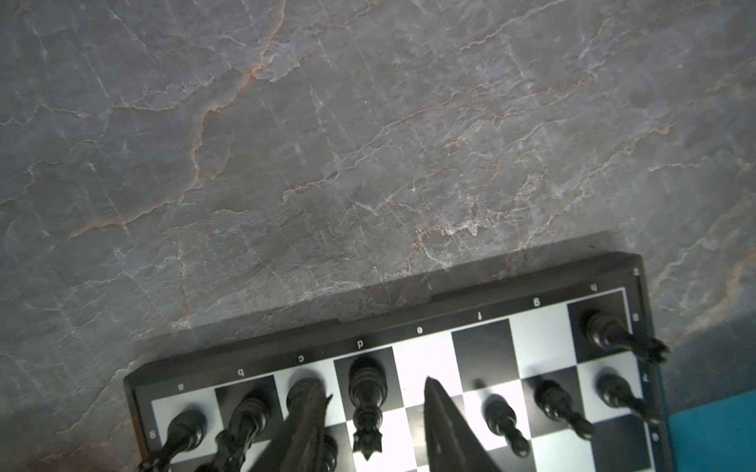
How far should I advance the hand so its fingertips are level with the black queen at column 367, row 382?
1.0 inches

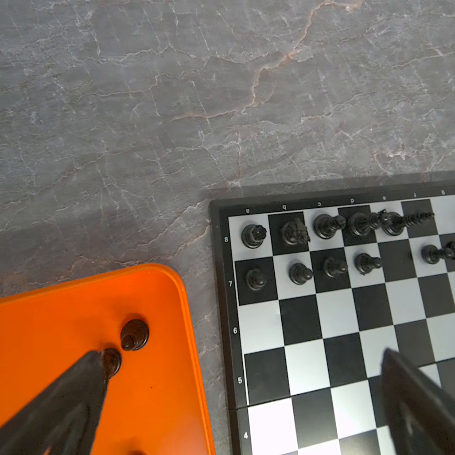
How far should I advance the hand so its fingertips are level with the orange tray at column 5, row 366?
2.9 inches

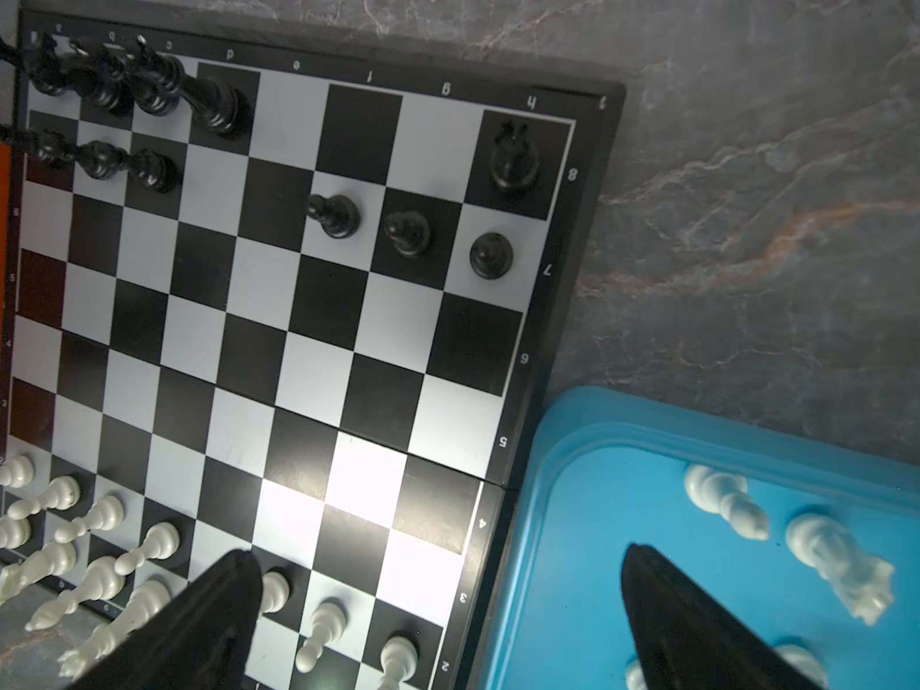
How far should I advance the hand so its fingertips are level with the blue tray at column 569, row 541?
1.9 inches

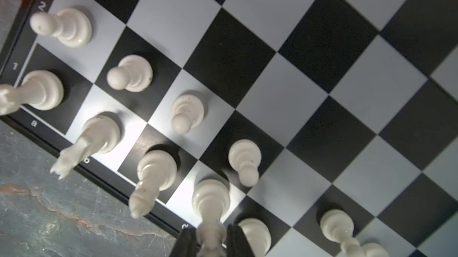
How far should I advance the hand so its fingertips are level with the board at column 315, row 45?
1.7 inches

